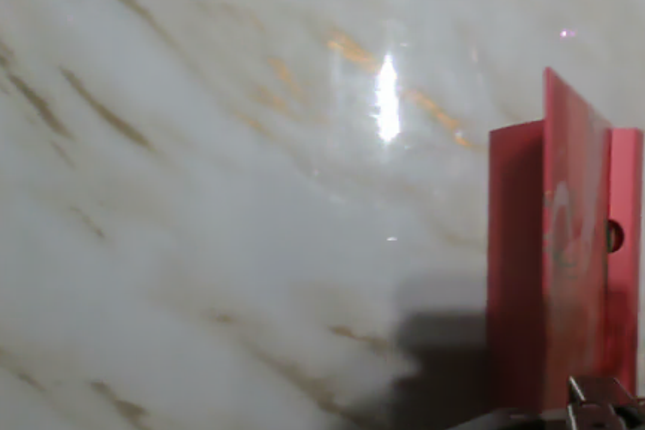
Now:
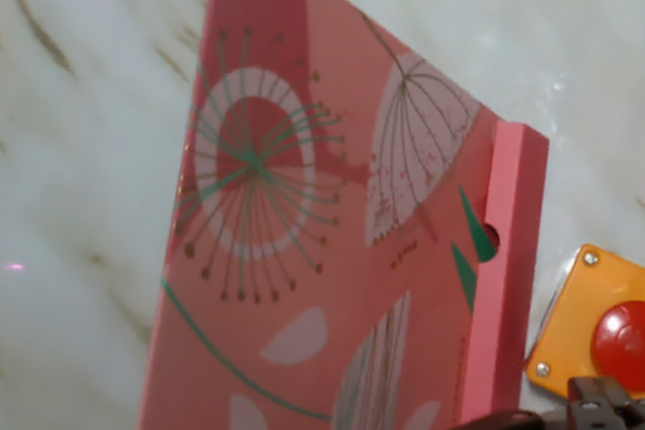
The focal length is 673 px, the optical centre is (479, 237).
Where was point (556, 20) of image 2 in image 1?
[595, 20]
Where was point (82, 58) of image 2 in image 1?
[156, 128]
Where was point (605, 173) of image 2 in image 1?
out of view
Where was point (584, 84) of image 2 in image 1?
[628, 75]
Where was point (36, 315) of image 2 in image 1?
[183, 375]
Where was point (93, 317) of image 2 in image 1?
[239, 365]
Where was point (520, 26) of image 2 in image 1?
[565, 30]
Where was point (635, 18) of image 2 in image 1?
out of view
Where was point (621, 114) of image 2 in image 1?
out of view
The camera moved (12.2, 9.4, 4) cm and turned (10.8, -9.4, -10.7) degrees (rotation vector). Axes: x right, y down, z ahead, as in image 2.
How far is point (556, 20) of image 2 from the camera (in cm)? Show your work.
In image 1: (595, 20)
Lens distortion: small
Corrected for the turn = (595, 20) rotated by (-10.8, 9.4, 10.7) degrees = (733, 182)
Parallax in x = 733 − 556 = 177 px
Pixels from centre = 733 − 479 = 254 px
Depth = (focal length × move right − pixels from centre × move ahead) / parallax = (673 × 12.2 − 254 × 4) / 177 = (8210.6 − 1016) / 177 = 7194.6 / 177 = 40.6 cm
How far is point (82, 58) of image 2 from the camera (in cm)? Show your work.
In image 1: (156, 128)
Lens distortion: small
Corrected for the turn = (156, 128) rotated by (-10.8, 9.4, 10.7) degrees = (299, 214)
Parallax in x = 299 − 82 = 217 px
Pixels from centre = 299 − 479 = -180 px
Depth = (focal length × move right − pixels from centre × move ahead) / parallax = (673 × 12.2 − (-180) × 4) / 217 = (8210.6 − (-720)) / 217 = 8930.6 / 217 = 41.2 cm
